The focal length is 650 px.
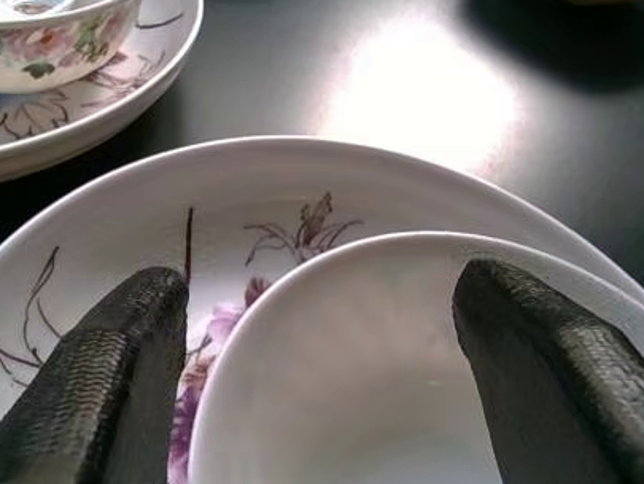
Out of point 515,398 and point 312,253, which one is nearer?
point 515,398

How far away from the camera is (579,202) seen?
0.29 m

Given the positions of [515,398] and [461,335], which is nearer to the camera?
[515,398]

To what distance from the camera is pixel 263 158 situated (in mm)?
211

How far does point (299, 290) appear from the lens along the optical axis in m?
0.15

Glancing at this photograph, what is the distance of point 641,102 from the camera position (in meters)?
0.36

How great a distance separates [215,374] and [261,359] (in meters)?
0.01

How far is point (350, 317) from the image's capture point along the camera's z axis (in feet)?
0.55

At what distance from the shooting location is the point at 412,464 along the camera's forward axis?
17.3cm

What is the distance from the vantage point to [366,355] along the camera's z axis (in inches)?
6.86

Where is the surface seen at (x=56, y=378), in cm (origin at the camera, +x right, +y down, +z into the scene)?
(-2.8, 1.4, 6.6)

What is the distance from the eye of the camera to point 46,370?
0.07m

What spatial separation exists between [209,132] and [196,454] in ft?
0.54

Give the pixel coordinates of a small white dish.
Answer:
[393,460]

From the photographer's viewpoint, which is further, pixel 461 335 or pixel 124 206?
pixel 124 206

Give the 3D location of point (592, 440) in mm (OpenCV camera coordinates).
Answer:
(26, 19, 65)

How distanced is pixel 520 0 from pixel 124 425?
0.42 m

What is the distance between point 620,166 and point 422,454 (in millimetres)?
201
